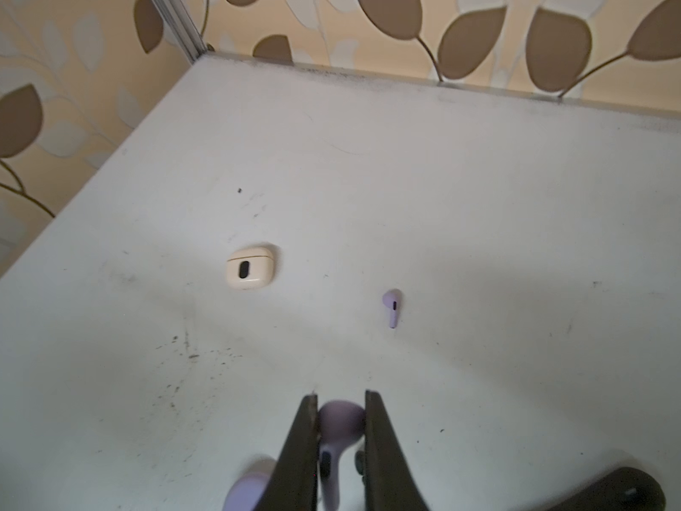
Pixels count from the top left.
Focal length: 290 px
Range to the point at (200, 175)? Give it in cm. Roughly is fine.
Roughly 42 centimetres.

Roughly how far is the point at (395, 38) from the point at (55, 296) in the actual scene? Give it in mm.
Roughly 575 millimetres in a straight line.

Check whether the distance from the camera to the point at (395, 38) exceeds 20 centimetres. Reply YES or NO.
YES

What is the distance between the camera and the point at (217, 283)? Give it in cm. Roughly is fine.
Looks like 34 centimetres.

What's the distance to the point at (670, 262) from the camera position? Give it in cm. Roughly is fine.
The depth is 26 centimetres.

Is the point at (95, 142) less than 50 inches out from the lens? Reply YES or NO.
YES

